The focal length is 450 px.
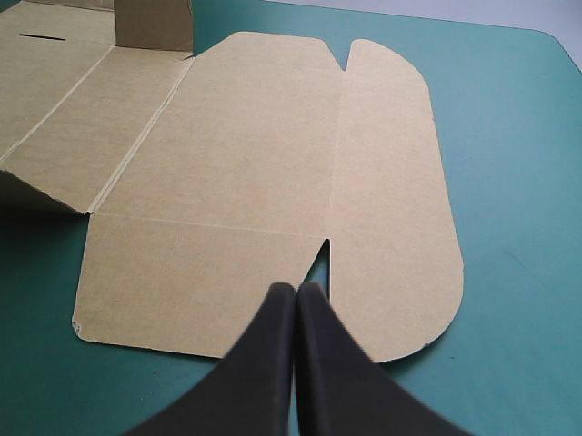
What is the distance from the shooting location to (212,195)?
32.9 centimetres

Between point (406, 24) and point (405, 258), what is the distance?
384mm

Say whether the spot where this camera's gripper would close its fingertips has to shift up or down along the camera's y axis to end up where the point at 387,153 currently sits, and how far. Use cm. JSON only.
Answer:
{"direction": "up", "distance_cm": 6.8}

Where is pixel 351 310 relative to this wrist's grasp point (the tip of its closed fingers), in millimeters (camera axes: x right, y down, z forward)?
(36, 37, 150)

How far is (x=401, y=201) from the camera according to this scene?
0.34 meters

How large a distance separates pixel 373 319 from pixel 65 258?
7.79 inches

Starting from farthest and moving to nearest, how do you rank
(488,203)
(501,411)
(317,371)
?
(488,203)
(501,411)
(317,371)

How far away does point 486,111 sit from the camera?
0.45m

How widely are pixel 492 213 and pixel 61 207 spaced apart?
312mm

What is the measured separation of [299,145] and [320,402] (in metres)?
0.32

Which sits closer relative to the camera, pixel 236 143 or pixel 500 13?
pixel 236 143

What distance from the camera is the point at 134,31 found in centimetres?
46.9

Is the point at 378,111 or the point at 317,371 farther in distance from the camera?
the point at 378,111

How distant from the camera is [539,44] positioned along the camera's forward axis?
566 mm

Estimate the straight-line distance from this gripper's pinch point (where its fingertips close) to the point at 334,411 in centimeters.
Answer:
5.8

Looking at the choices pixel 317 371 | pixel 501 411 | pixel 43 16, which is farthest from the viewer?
pixel 43 16

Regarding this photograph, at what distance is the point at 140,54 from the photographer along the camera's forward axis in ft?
1.53

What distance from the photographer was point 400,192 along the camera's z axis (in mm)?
349

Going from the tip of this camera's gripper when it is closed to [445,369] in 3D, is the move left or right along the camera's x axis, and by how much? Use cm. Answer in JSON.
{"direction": "right", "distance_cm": 8.6}

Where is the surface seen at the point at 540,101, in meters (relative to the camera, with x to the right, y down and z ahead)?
(0.257, -0.098, 0.465)

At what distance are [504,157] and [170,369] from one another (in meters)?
0.32

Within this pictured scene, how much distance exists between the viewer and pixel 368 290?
284mm

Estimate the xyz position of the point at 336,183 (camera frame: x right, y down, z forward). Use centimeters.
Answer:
(3.6, -1.0, 34.8)

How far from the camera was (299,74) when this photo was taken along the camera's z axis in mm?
457

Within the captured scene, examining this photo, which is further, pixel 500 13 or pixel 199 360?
pixel 500 13

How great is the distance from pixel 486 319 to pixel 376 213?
99mm

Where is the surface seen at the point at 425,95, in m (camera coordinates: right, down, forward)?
(0.135, -0.101, 0.450)
